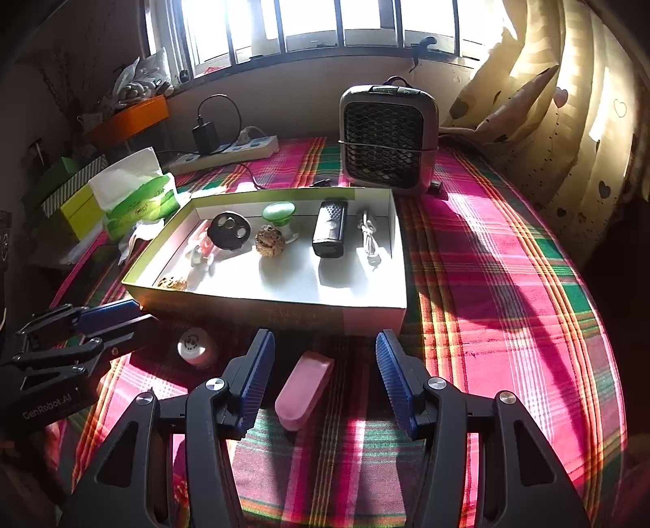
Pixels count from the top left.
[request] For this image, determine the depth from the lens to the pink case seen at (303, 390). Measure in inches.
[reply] I'd say 4.9 in.
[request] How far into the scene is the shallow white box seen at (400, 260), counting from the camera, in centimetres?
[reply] It's about 16.9 cm away.
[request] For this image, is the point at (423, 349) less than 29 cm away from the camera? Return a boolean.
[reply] true
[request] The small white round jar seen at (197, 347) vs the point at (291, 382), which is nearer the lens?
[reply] The closer one is the point at (291, 382).
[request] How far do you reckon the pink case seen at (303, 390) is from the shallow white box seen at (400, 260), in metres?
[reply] My estimate is 0.107 m.
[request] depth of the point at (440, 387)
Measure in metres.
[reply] 0.072 m from the camera.
